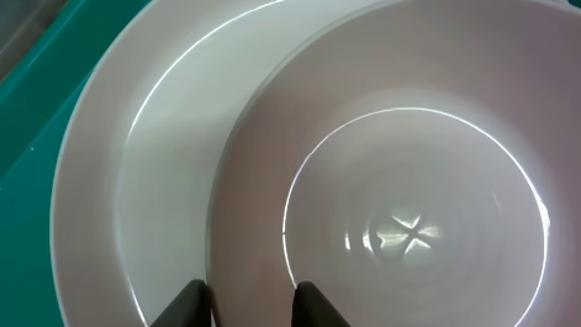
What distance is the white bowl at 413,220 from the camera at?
~13.4 cm
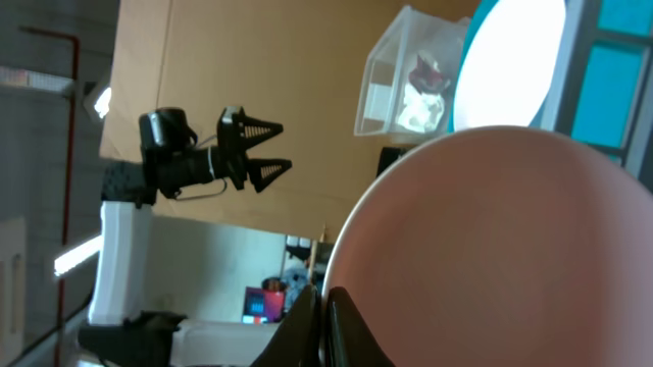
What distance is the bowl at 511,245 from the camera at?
~12.8 cm
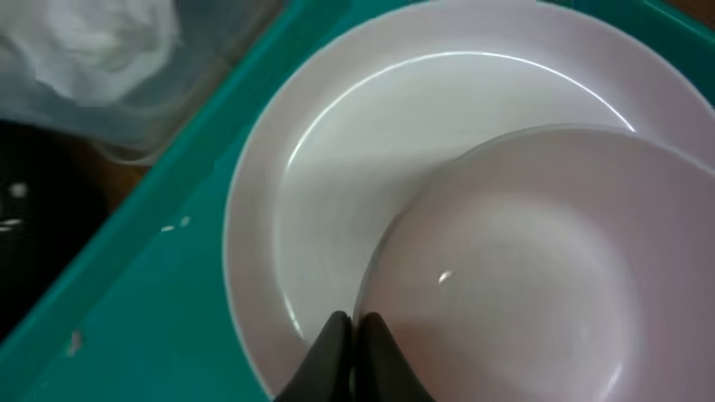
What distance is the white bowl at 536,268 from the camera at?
~12.2 cm
